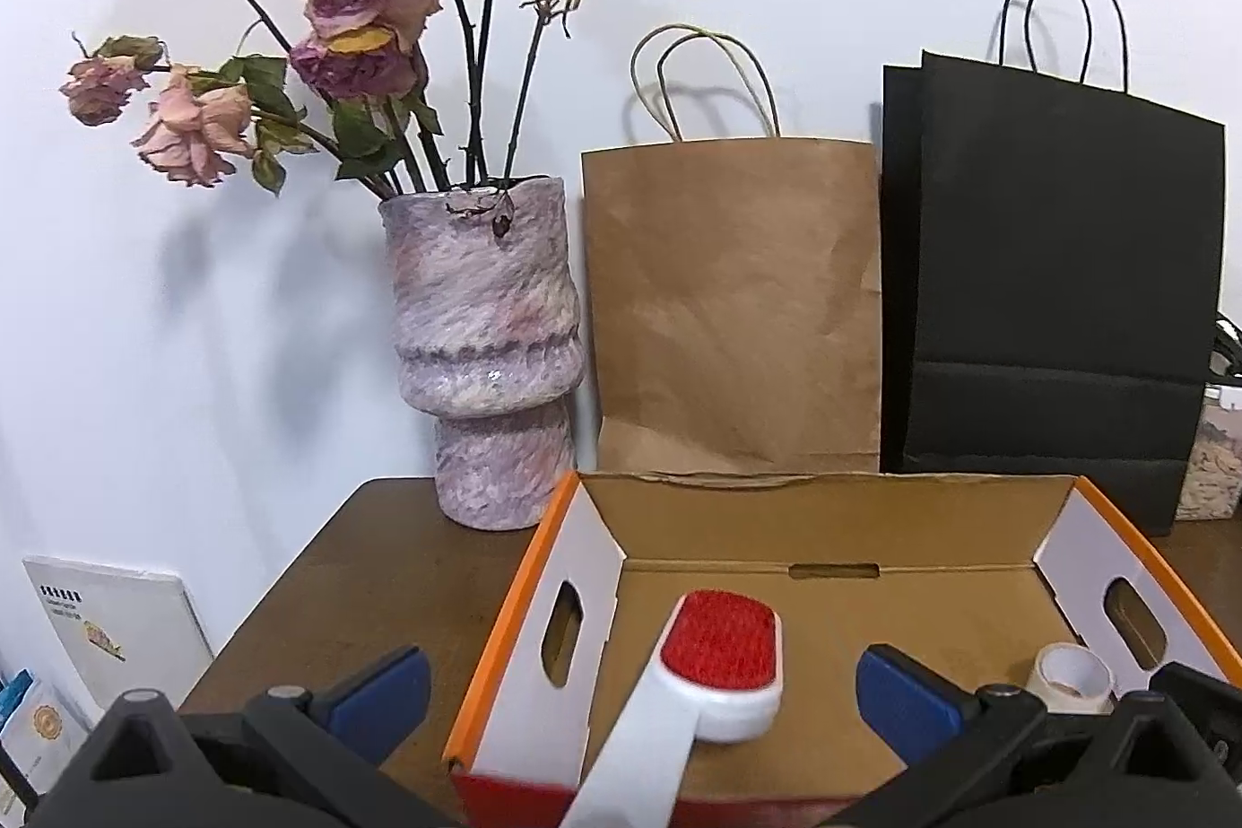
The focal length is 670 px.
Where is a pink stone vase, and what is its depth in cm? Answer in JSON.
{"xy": [486, 301], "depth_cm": 39.0}
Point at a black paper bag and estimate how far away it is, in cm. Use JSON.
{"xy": [1049, 213], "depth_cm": 34.5}
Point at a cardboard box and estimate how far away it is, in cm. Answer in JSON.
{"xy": [969, 573], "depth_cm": 40.0}
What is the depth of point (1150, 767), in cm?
7.4
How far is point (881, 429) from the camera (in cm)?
47.0
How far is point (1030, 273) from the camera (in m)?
0.36
